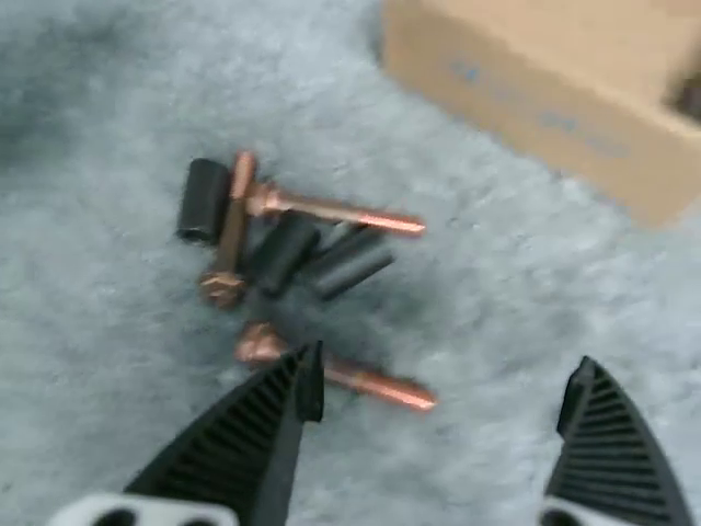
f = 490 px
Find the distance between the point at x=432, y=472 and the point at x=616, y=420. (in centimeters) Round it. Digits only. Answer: 9
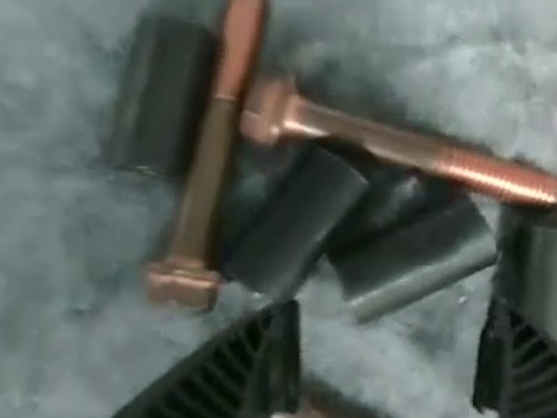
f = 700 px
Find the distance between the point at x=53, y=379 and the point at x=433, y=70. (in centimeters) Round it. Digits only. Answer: 11
